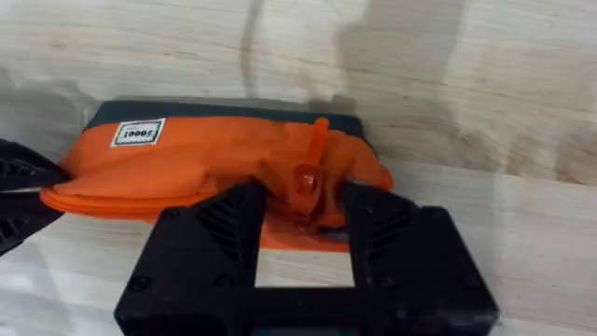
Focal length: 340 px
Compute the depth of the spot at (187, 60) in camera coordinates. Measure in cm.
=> 25.3
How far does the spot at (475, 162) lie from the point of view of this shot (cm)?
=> 25.1
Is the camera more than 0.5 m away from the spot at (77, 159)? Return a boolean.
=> false
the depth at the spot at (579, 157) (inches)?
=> 9.4
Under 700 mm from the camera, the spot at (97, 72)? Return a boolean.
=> true
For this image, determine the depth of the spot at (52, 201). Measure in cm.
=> 20.6
